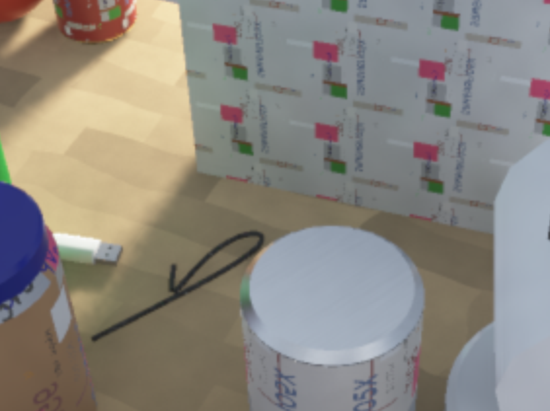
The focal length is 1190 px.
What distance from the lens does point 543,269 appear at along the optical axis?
44.2 cm

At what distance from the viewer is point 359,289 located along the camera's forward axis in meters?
0.476

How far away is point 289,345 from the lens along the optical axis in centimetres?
45.9

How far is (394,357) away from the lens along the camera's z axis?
1.527 feet

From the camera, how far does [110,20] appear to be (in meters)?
0.763

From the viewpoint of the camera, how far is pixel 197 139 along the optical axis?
66.8 cm

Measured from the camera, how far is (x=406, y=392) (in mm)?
494
